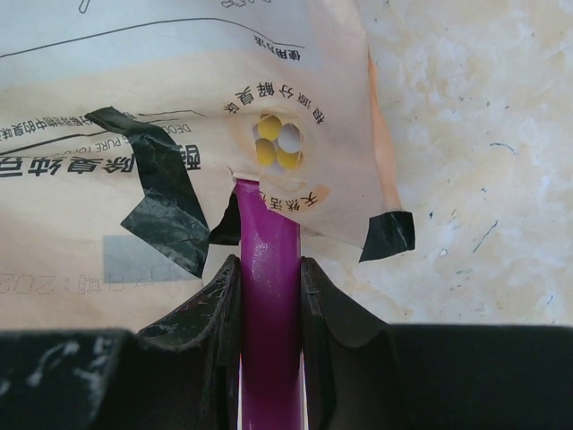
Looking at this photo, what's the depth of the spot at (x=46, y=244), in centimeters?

13.1 cm

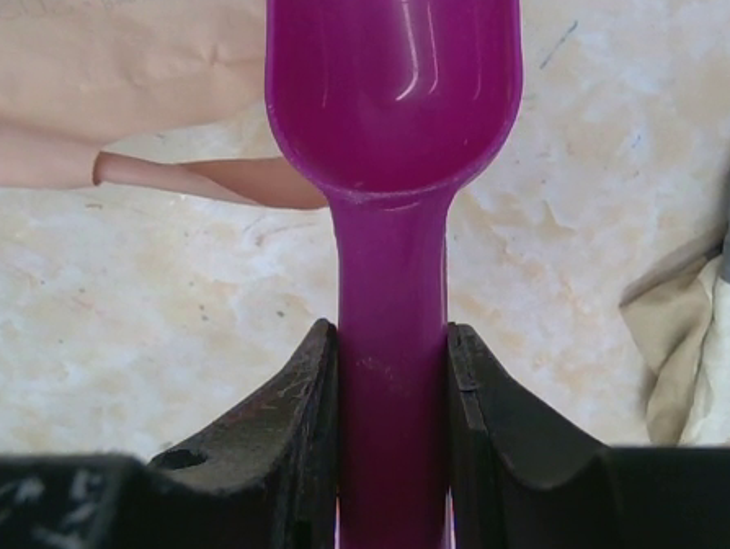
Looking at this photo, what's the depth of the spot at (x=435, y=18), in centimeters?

14.5 cm

